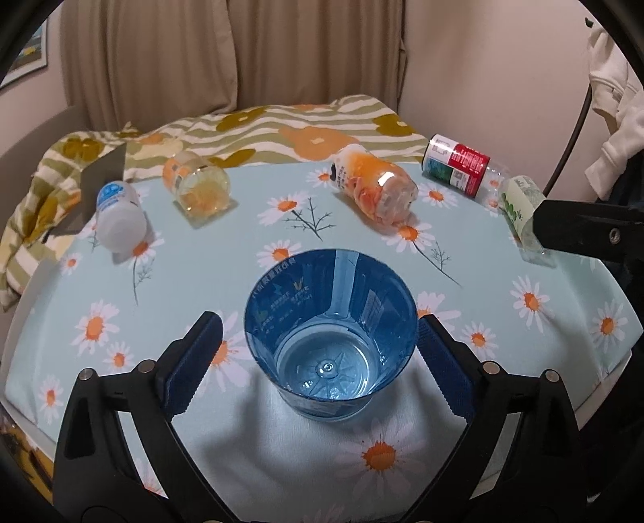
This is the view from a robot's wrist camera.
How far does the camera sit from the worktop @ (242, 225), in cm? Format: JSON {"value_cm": 24.7}
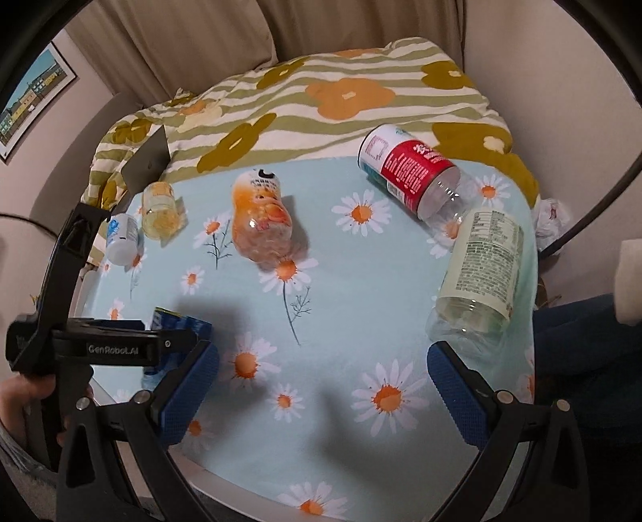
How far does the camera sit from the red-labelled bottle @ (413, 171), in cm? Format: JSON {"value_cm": 19.3}
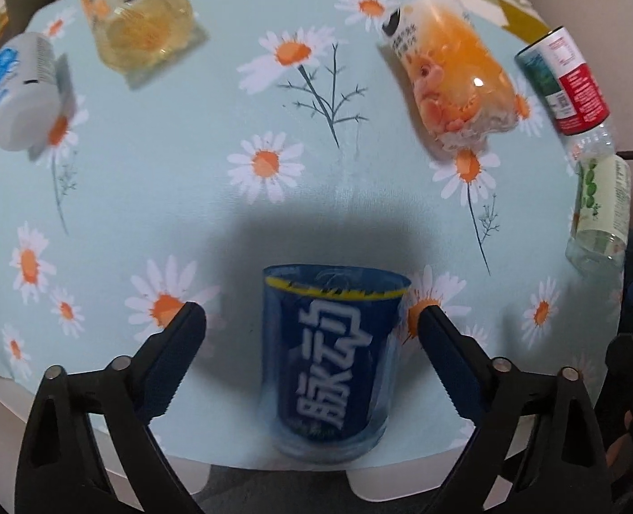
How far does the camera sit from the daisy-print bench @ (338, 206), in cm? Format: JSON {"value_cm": 14.9}
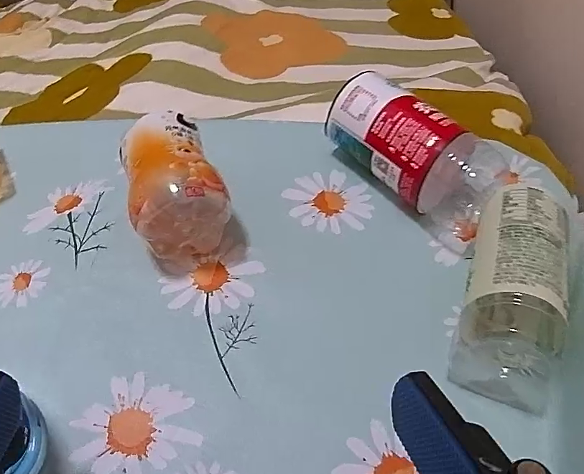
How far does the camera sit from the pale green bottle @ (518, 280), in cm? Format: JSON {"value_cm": 19.3}
